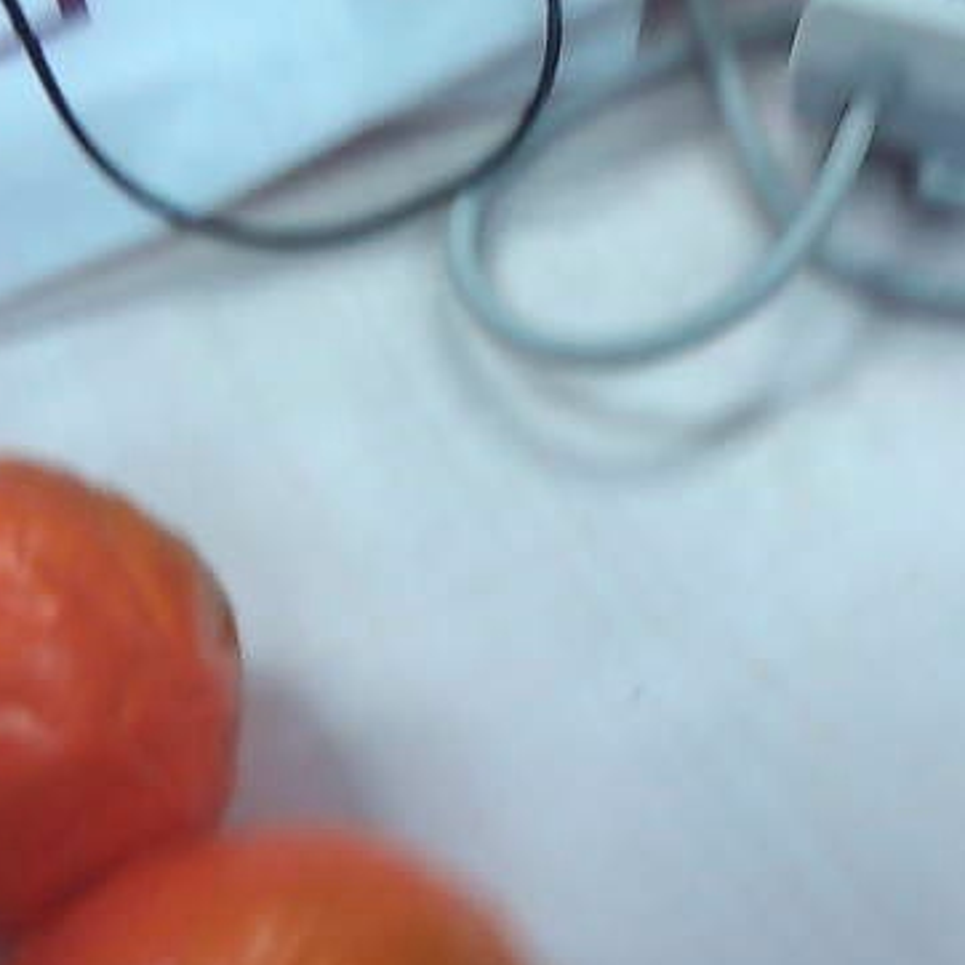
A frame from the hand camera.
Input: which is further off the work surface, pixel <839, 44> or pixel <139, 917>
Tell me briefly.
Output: The one that's higher is pixel <139, 917>.
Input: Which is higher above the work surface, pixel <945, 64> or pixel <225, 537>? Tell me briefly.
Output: Of pixel <945, 64> and pixel <225, 537>, pixel <945, 64> is higher.
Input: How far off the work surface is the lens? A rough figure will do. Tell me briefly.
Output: The camera is 0.20 m above the work surface.
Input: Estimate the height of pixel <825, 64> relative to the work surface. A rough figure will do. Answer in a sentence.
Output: Measured up from the work surface, pixel <825, 64> is at 0.03 m.
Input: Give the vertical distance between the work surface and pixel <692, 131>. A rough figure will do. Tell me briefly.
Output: Pixel <692, 131> is 0.00 m above the work surface.
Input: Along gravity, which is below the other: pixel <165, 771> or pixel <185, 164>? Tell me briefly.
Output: The one that's lower is pixel <185, 164>.
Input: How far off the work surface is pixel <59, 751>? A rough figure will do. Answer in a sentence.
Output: Measured up from the work surface, pixel <59, 751> is at 0.06 m.
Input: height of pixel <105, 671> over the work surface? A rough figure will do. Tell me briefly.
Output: Pixel <105, 671> is 0.06 m above the work surface.
